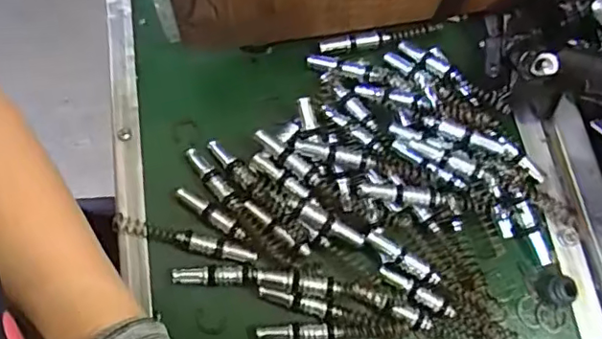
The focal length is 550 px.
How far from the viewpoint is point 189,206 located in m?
0.333

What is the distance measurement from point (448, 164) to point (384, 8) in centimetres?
10.5

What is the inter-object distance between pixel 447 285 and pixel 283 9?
187 millimetres

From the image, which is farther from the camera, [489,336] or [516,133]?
[516,133]

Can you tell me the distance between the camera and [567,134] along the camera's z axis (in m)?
0.341

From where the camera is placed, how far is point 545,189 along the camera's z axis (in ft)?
1.088

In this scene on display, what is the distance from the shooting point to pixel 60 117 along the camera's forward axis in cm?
118.3

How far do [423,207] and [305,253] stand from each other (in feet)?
0.241

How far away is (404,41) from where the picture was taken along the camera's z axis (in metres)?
0.362

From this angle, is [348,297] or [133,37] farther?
[133,37]

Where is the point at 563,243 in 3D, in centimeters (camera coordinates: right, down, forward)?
(15.7, 4.5, 32.8)

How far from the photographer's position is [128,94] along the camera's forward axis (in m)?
0.357

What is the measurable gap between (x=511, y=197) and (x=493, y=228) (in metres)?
0.021

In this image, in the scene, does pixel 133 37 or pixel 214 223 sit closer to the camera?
pixel 214 223

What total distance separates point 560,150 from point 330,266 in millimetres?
161

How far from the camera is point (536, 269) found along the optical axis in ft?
1.065

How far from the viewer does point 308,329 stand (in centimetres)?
30.8

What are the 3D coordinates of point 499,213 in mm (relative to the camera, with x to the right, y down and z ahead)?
(117, 26, 323)

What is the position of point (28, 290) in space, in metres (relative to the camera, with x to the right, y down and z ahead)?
(-0.119, 0.053, 0.239)

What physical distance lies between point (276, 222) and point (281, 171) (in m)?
0.030

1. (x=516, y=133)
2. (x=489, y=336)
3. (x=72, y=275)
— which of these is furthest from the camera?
(x=516, y=133)

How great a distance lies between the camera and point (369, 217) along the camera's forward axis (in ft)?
1.057

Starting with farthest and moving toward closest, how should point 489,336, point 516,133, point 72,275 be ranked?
point 516,133 > point 489,336 > point 72,275
